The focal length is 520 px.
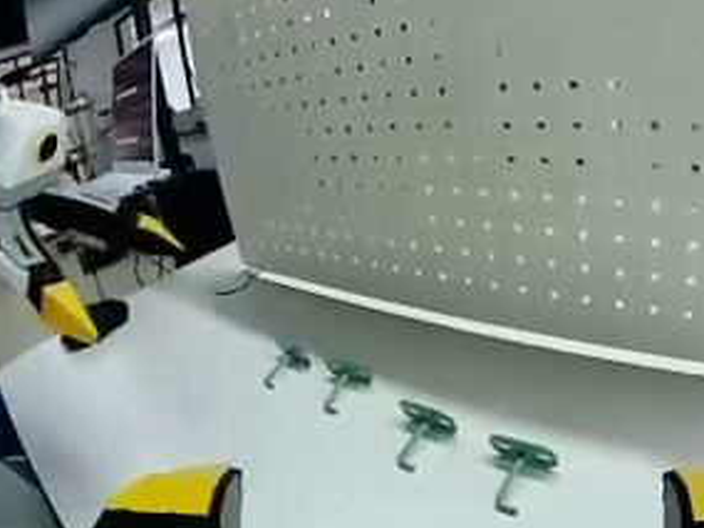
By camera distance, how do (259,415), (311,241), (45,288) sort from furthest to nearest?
(311,241)
(259,415)
(45,288)

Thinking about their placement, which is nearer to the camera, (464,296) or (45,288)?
(45,288)

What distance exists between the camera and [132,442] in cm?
39.2

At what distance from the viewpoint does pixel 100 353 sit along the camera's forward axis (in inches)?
21.76

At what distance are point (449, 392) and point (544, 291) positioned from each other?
0.10 metres

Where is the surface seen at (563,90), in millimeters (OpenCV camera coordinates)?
(132, -110, 299)

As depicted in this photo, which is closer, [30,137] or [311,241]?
[30,137]

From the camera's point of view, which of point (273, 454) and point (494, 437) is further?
point (273, 454)

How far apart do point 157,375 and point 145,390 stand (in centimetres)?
2.6

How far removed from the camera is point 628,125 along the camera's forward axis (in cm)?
27.9

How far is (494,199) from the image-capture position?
372mm

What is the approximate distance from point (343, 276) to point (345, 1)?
27.0 centimetres

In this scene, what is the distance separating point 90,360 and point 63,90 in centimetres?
484.1

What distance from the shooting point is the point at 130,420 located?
42.1 centimetres

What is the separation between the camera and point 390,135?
41.4cm

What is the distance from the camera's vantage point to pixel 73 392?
482 mm

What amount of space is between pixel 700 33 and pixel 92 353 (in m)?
0.64

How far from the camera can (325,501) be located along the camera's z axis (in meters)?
0.30

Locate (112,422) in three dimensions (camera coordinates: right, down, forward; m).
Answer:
(-0.219, 0.142, 0.423)

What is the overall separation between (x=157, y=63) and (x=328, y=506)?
0.80 meters

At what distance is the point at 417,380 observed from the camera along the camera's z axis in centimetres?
39.7

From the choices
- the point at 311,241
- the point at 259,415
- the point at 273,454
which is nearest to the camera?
the point at 273,454

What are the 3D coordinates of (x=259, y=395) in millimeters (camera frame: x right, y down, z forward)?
(-79, 109, 424)
